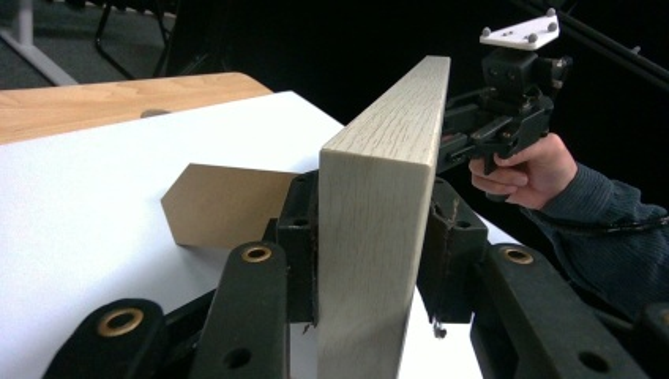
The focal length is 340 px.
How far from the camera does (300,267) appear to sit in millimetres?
80

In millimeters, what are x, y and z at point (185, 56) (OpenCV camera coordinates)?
(-634, -569, 1447)

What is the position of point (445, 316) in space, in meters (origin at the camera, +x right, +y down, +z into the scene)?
(0.027, 0.031, 0.083)

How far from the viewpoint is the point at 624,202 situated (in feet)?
1.107

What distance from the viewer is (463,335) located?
0.315 m

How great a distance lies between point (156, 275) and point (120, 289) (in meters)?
0.023

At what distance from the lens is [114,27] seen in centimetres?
190.7

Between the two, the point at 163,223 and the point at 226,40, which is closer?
the point at 163,223

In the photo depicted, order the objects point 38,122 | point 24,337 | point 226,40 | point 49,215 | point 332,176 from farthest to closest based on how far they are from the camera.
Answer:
point 226,40, point 38,122, point 49,215, point 24,337, point 332,176

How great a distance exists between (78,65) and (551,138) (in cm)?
183.0

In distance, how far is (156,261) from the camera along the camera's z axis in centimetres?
23.4

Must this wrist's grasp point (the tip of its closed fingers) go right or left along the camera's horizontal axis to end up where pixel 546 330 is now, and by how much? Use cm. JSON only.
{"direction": "right", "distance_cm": 2.7}

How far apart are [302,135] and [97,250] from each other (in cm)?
30.8

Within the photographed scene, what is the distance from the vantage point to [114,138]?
30.8cm

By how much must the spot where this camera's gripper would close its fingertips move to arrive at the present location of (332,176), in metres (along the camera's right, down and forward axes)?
(-0.005, 0.002, -0.040)

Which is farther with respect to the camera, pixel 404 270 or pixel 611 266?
pixel 611 266

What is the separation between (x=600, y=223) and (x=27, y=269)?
470 millimetres

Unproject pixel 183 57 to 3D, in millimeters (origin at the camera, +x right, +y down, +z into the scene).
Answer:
(-642, -563, 1450)

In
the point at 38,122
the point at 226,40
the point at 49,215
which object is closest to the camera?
the point at 49,215

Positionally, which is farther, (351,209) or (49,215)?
(49,215)

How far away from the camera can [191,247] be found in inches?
10.07

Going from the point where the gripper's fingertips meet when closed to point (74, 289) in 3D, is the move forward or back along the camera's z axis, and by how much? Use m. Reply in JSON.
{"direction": "forward", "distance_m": 0.089}

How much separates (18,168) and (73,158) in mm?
34

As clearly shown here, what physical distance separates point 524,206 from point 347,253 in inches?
14.28

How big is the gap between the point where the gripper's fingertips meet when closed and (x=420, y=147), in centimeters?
3.9

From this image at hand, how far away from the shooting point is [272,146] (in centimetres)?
42.3

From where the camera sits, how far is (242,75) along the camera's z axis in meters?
0.606
